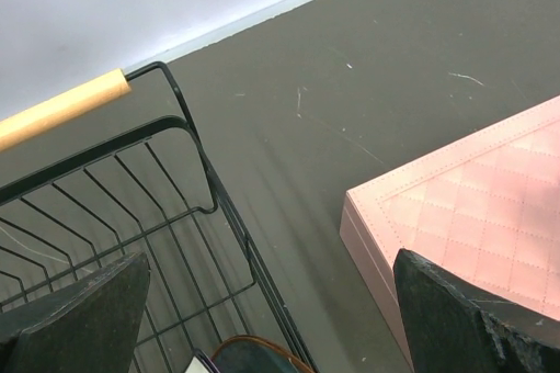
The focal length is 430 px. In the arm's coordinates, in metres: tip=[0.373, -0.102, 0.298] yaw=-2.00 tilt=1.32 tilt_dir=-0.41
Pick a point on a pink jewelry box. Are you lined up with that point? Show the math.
Pink jewelry box: pixel (500, 206)
Where the gripper would land if lowered vertically: (303, 356)
Error right in the picture: about 0.158 m
Error up in the picture: about 0.093 m
Picture right, in the arm's axes = (cos(yaw), sin(yaw)) = (cos(-2.00), sin(-2.00)) = (-0.416, -0.909)
Picture up, in the arm's axes = (-sin(yaw), cos(yaw)) = (0.909, -0.416)
Move = error right * picture right + error up * picture up = 0.158 * (-0.416, -0.909) + 0.093 * (0.909, -0.416) = (0.019, -0.182) m
New position = tip + move = (0.373, -0.102) + (0.019, -0.182) = (0.392, -0.284) m
Distance to move = sqrt(0.019^2 + (-0.182)^2) = 0.183 m
Lined up (within 0.02 m)? 0.183 >= 0.02, so no
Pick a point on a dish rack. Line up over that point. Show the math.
Dish rack: pixel (99, 219)
Where the gripper would land if lowered vertically: (303, 356)
Error right in the picture: about -0.196 m
Error up in the picture: about 0.126 m
Picture right, in the arm's axes = (cos(yaw), sin(yaw)) = (cos(-2.00), sin(-2.00)) = (-0.416, -0.909)
Picture up, in the arm's axes = (-sin(yaw), cos(yaw)) = (0.909, -0.416)
Move = error right * picture right + error up * picture up = -0.196 * (-0.416, -0.909) + 0.126 * (0.909, -0.416) = (0.196, 0.126) m
New position = tip + move = (0.373, -0.102) + (0.196, 0.126) = (0.569, 0.024) m
Distance to move = sqrt(0.196^2 + 0.126^2) = 0.233 m
Already lined up (within 0.02 m)? 0.233 >= 0.02, so no
